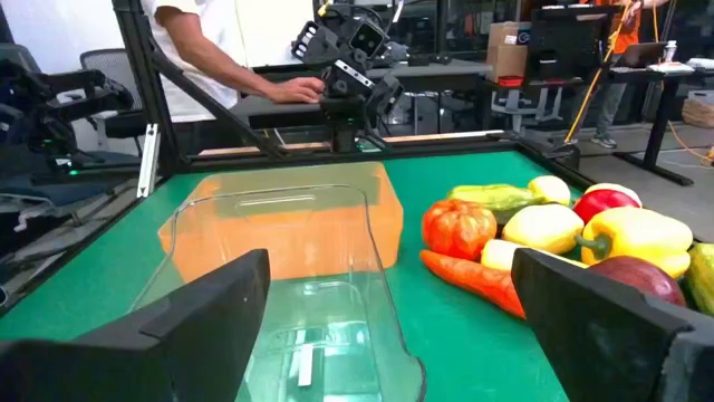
> Tell me the width of the orange-red tomato in the real world.
Looks like 0.078 metres.
> Which object lies further away from the lens, the yellow pepper at (628, 230) or the red vegetable at (600, 200)?
It would be the red vegetable.
> Camera-wise, the orange-red tomato or the dark red apple at (628, 269), which is closer?
The nearer one is the dark red apple.
